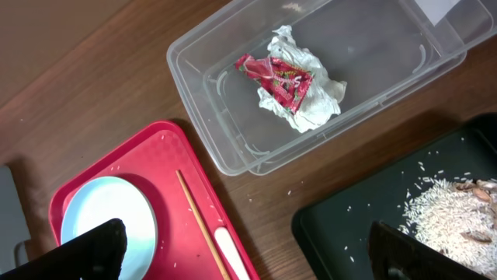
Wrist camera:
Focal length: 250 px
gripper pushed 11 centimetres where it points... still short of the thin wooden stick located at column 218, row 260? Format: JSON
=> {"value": true}
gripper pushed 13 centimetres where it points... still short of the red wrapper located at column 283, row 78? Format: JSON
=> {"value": true}
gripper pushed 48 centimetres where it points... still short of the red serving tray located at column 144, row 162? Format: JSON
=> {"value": false}
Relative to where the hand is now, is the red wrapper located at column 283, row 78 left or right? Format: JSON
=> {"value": "right"}
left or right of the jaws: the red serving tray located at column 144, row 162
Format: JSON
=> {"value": "left"}
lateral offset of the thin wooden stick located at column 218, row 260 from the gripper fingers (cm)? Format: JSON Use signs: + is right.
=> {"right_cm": -4.1}
